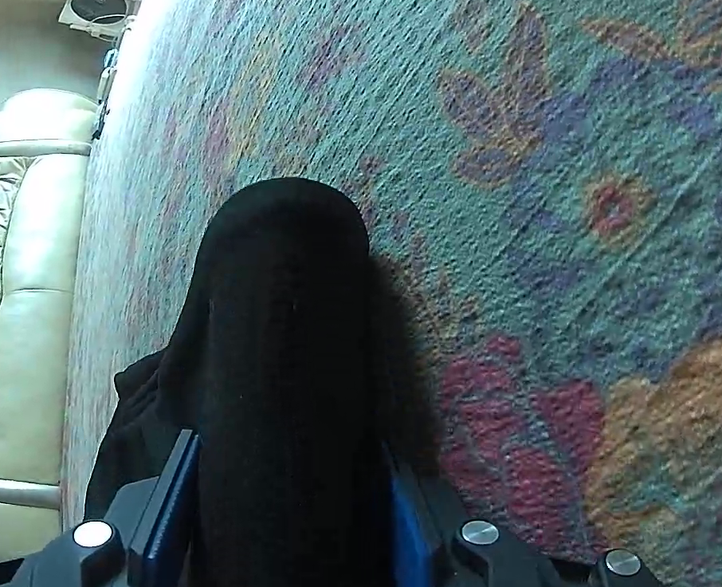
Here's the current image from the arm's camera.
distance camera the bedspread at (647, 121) 8.1 cm
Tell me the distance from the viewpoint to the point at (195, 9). 46.7 cm
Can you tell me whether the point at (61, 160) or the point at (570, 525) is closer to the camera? the point at (570, 525)
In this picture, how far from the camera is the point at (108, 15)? 216.9 cm
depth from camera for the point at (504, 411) 10.7 cm
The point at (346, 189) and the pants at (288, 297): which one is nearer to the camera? the pants at (288, 297)
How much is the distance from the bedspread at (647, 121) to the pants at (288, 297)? 9.0 cm
